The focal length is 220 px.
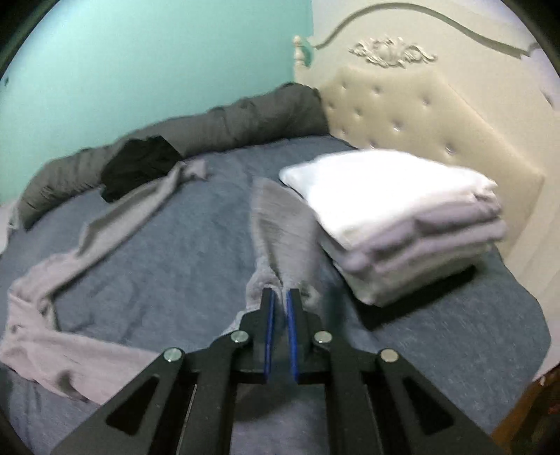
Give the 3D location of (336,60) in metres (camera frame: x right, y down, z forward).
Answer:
(0.224, -0.707, 0.602)

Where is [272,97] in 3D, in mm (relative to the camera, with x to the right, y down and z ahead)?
(-29, -550, 701)

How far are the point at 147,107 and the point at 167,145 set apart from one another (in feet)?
1.60

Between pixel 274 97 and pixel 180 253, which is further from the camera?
pixel 274 97

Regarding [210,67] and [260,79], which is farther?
[260,79]

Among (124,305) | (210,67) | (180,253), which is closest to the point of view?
(124,305)

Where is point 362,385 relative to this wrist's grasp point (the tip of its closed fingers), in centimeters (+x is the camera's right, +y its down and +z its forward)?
(2.4, 0.8, -7.9)

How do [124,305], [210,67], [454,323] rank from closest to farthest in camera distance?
[454,323] → [124,305] → [210,67]

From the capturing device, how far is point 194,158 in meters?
0.73

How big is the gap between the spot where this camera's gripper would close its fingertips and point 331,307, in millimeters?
131

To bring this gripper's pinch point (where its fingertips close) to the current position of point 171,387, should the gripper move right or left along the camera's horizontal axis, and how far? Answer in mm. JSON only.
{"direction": "left", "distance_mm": 35}

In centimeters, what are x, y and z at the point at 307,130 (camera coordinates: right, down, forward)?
(10.6, -42.5, 75.1)

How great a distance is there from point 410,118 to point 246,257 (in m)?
0.54

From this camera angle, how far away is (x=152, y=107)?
0.86 meters

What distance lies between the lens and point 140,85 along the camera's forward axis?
74.9 centimetres

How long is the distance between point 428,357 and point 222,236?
383 mm

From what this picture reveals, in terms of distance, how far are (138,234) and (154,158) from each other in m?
0.40

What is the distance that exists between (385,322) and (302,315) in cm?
18.8

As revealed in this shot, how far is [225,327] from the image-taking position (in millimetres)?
259

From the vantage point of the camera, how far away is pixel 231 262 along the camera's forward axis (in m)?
0.35

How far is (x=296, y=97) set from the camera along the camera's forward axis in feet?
2.27

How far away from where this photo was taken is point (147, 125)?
90.6 centimetres

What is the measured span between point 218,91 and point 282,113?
529 millimetres

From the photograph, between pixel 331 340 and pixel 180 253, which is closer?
pixel 331 340

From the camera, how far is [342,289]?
0.26 m

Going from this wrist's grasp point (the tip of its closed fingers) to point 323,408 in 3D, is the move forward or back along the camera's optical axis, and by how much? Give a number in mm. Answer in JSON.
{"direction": "forward", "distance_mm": 36}

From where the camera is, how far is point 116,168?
0.63 metres
